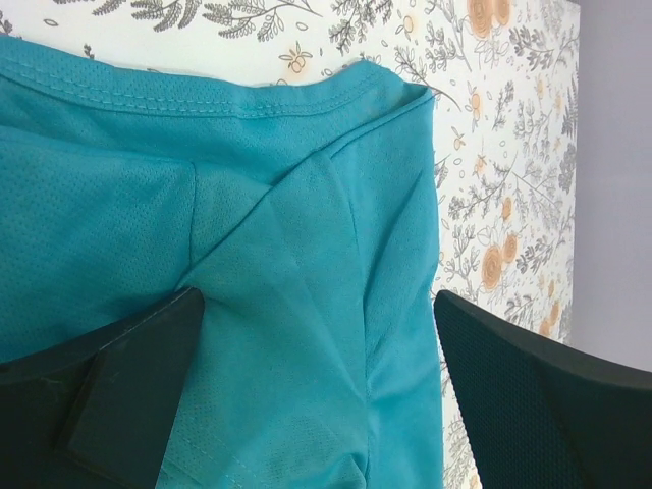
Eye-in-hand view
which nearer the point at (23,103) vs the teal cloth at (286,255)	the point at (23,103)
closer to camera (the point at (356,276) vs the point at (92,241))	the point at (92,241)
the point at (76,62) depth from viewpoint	11.7 centimeters
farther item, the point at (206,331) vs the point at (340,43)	the point at (340,43)
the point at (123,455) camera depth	9.4 centimeters
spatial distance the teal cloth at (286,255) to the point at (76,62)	9.9 centimeters
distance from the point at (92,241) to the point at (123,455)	6.3 centimeters
